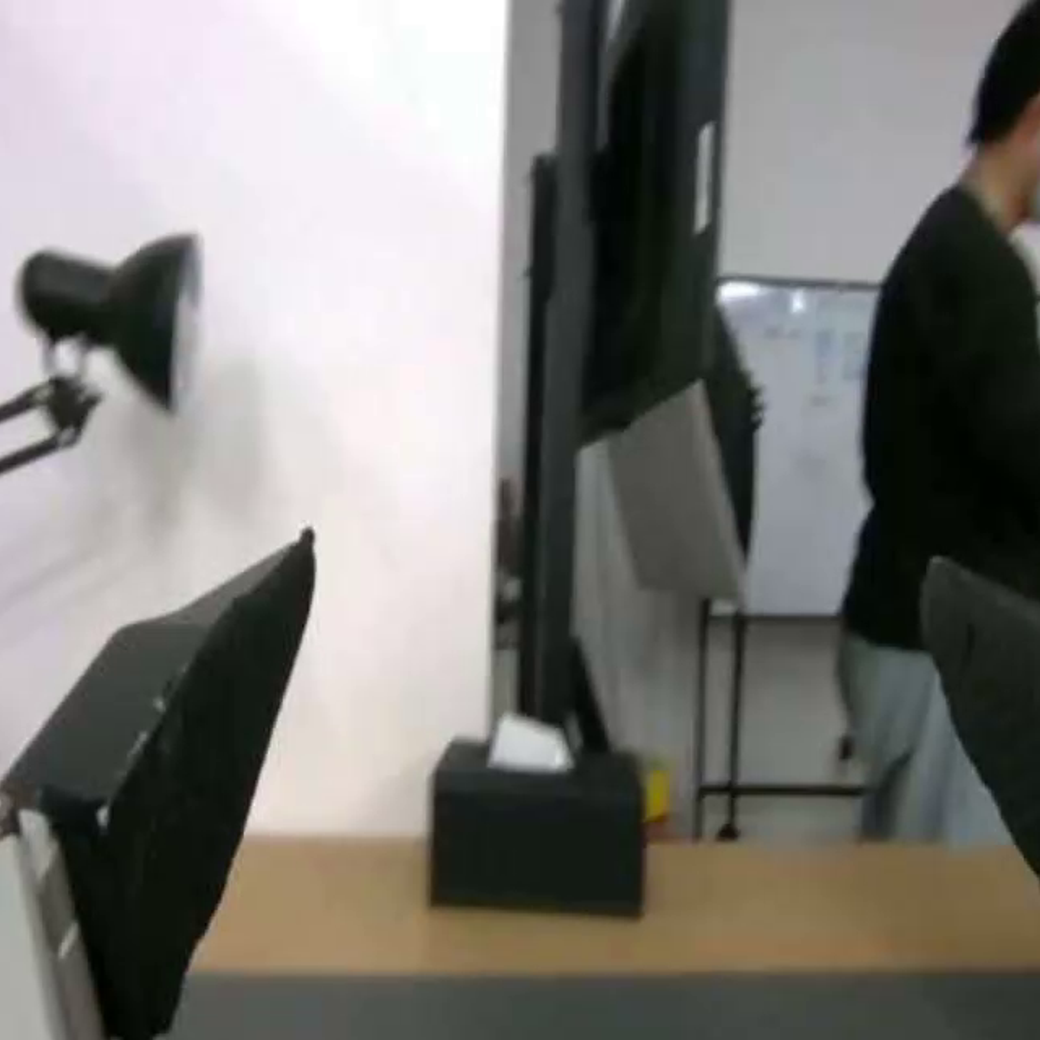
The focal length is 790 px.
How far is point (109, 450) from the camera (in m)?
0.811
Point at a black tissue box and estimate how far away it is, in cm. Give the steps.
Location: (553, 842)
Edges: (433, 821), (644, 834)
Size in pixels = sqrt((644 - 433)^2 + (834 - 821)^2) = 211 px
True size: about 18.4 cm
Distance from the camera = focal length * true size / size in pixels = 790 * 18.4 / 211 = 68.9 cm
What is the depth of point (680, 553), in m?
2.037
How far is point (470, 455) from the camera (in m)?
0.846
